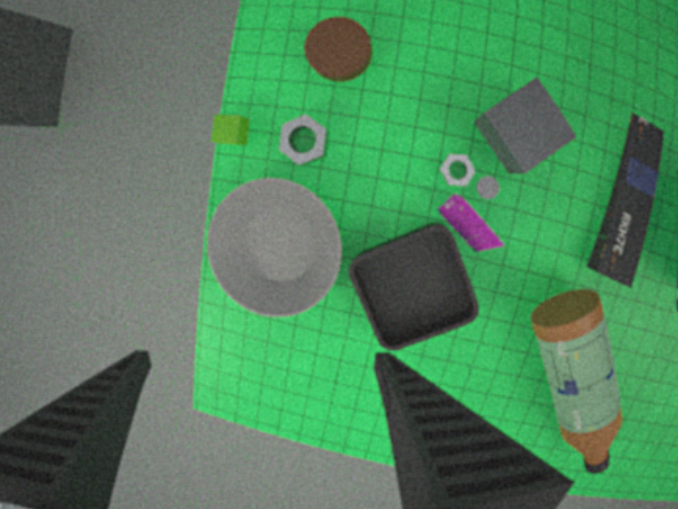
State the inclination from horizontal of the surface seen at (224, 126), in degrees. 0°.
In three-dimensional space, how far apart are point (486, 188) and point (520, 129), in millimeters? 73 mm.
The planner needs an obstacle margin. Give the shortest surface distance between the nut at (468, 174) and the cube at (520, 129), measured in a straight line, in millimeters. 24 mm.
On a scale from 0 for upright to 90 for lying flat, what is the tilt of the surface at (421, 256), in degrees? 90°.
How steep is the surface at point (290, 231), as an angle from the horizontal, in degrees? 0°.
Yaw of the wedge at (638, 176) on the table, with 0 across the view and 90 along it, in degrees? 73°.
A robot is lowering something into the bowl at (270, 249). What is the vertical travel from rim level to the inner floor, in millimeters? 27 mm.
